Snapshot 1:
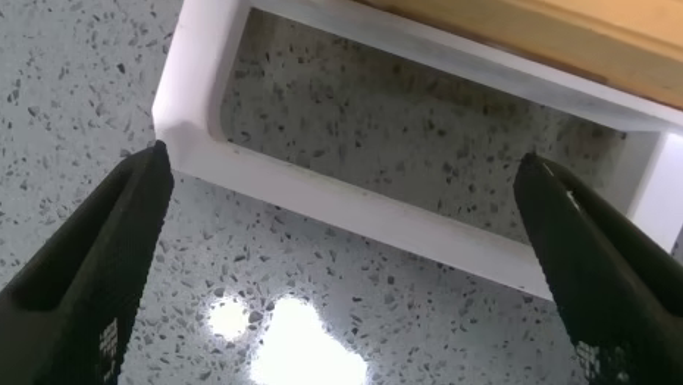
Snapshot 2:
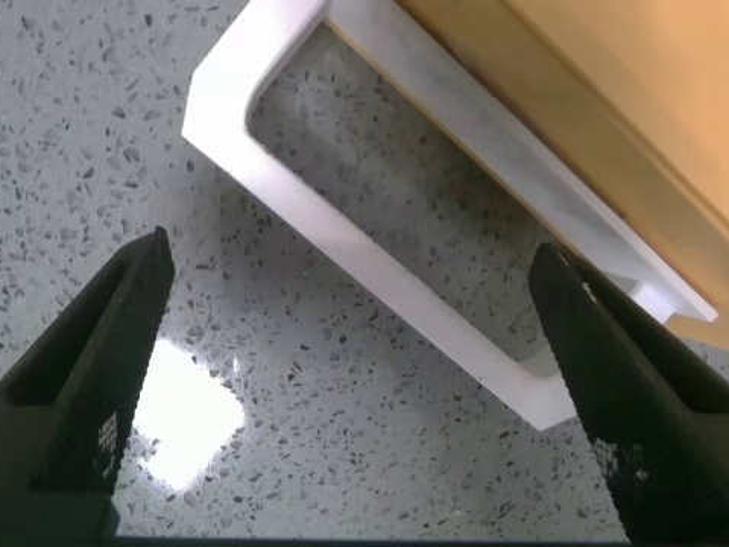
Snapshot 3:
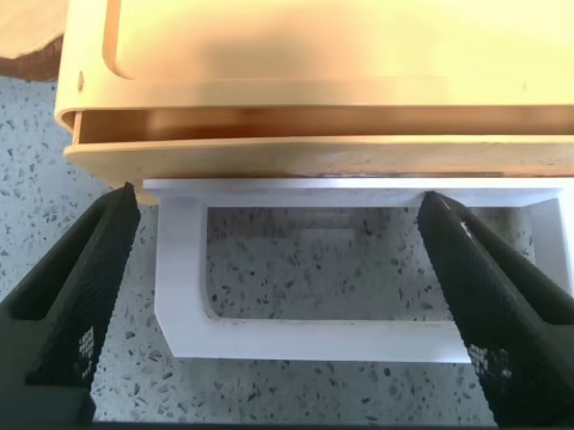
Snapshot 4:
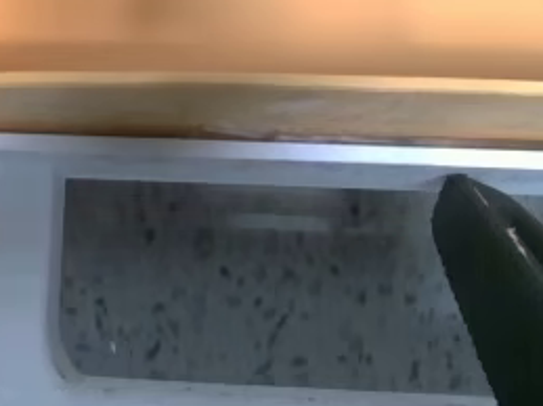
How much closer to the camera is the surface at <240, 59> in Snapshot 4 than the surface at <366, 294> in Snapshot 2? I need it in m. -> 0.037
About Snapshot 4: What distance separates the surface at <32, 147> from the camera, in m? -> 0.113
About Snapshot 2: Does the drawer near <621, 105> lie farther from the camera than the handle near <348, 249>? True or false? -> False.
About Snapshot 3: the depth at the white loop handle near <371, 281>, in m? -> 0.169
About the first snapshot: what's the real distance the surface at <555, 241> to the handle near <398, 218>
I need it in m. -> 0.039
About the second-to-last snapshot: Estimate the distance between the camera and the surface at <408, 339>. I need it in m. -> 0.133
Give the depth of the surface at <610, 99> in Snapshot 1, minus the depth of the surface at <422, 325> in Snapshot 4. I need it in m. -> -0.055
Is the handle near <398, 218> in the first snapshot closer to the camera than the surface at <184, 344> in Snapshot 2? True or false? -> True.
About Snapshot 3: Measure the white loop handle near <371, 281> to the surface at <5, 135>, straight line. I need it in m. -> 0.184
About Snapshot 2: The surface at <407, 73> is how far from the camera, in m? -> 0.135
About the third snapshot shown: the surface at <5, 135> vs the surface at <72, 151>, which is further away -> surface at <5, 135>
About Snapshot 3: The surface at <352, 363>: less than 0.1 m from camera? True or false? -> False.
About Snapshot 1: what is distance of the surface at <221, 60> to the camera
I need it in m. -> 0.128
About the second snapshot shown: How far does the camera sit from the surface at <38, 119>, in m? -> 0.150
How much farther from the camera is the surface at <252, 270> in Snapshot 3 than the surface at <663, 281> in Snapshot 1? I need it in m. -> 0.081
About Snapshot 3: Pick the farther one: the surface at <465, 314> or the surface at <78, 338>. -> surface at <465, 314>
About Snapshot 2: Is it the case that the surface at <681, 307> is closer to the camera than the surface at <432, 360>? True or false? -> True.
